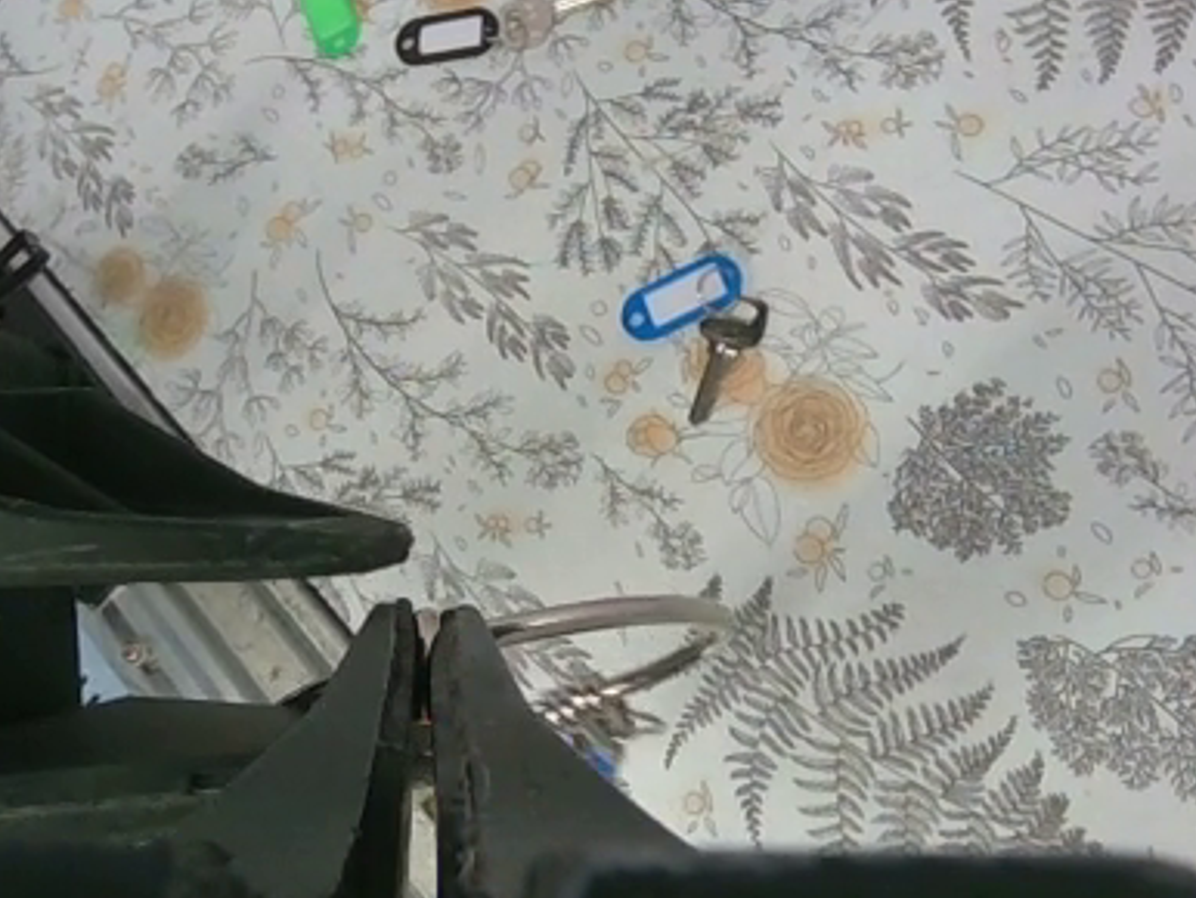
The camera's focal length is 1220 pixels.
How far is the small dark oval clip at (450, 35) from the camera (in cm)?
56.2
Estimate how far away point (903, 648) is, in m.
0.417
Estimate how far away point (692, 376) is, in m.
0.464
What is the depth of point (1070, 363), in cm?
41.4
